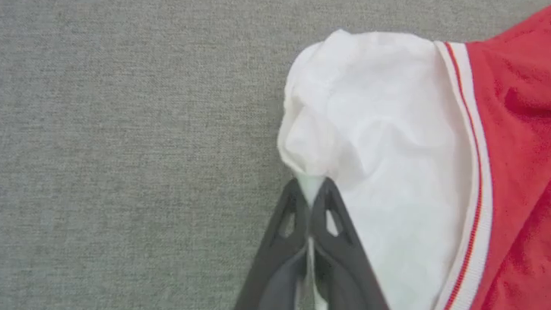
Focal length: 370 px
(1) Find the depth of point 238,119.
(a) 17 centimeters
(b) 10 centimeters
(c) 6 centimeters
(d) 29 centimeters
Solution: (a)
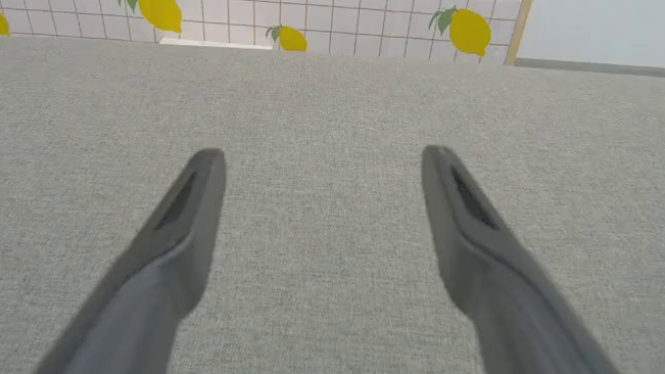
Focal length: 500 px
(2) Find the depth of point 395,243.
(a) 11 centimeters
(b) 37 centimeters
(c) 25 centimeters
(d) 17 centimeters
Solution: (c)
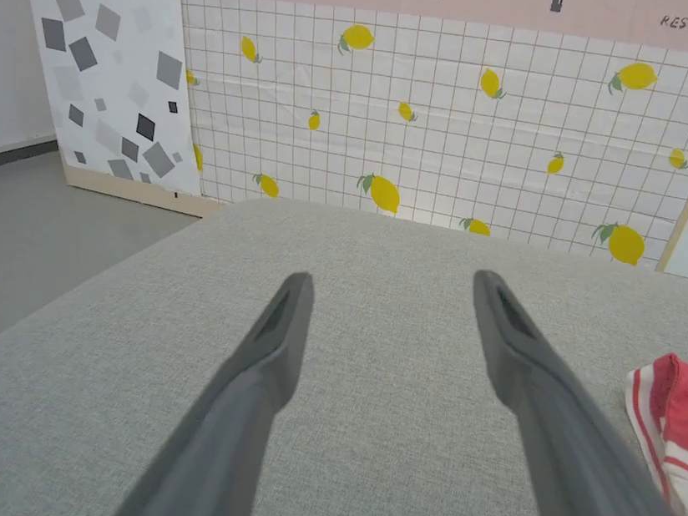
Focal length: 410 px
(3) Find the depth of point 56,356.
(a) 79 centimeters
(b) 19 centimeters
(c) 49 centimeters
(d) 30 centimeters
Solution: (d)
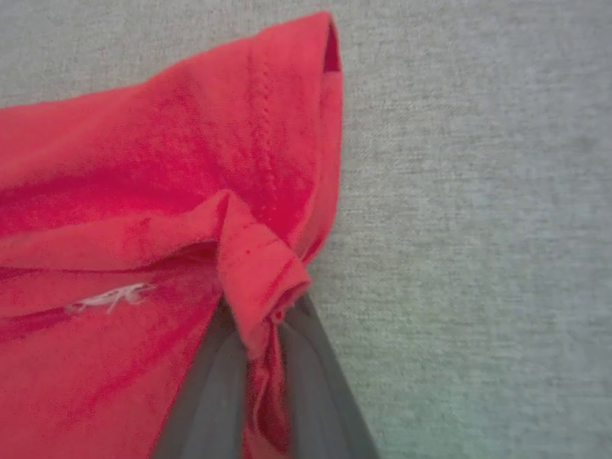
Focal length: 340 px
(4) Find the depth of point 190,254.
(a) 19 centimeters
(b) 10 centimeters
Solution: (b)
